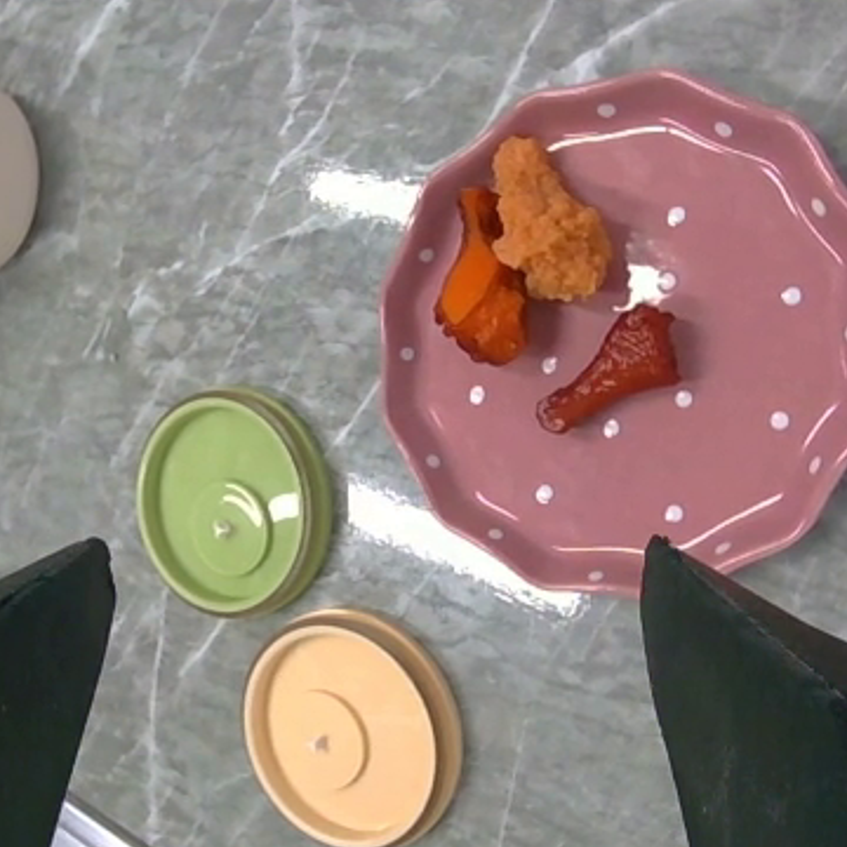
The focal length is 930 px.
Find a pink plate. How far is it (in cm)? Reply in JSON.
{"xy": [732, 217], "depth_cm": 33.5}
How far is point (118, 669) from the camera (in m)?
0.513
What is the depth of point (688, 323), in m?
0.345
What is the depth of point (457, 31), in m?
0.394
